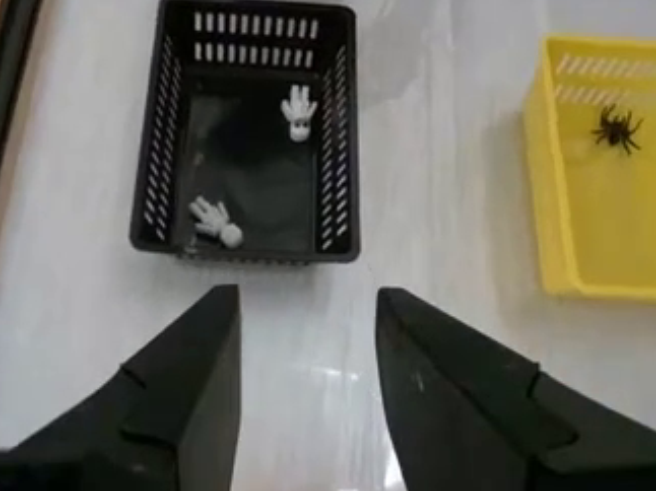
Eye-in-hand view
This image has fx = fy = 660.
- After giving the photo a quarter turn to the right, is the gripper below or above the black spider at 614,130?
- above
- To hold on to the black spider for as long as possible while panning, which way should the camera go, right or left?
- right
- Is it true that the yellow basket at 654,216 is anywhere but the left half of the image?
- yes
